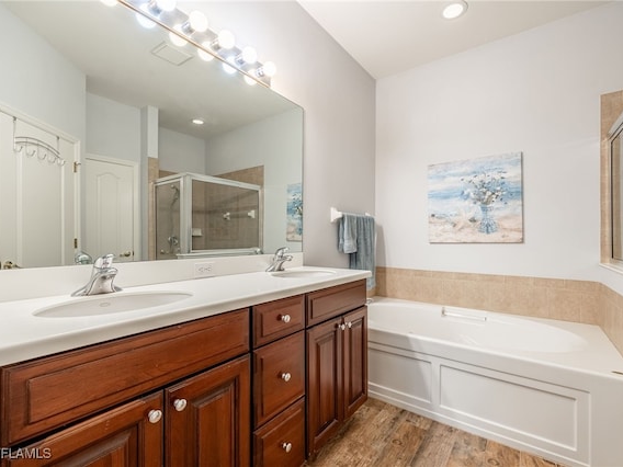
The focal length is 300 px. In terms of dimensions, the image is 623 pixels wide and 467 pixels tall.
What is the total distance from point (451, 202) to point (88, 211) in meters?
2.42

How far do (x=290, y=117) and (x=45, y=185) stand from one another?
1.34m

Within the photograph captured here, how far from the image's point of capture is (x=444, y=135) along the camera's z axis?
2.52m

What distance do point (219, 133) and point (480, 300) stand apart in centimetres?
227

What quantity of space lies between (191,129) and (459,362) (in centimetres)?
191

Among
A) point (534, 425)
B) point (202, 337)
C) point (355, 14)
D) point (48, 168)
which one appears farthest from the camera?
point (355, 14)

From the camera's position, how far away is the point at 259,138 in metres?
1.80

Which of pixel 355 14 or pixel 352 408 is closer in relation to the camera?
pixel 352 408

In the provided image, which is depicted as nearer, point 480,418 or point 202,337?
point 202,337

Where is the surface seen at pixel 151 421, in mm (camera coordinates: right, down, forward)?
(-397, 472, 766)

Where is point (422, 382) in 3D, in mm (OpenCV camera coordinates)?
(694, 920, 1799)

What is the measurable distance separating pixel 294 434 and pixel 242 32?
2.03m

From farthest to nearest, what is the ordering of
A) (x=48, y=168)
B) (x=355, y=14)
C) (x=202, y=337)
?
(x=355, y=14), (x=48, y=168), (x=202, y=337)

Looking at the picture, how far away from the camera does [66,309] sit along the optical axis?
0.97 meters

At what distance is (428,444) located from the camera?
156 cm

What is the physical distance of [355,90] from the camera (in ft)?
8.63

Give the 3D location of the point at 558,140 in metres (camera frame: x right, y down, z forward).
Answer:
(1.78, -0.66, 2.03)

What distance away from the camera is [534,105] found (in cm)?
213

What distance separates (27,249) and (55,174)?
26cm

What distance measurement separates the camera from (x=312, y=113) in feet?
7.03

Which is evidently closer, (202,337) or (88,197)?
(202,337)

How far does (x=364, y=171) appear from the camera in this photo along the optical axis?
2.73m

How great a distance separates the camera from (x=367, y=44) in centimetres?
239
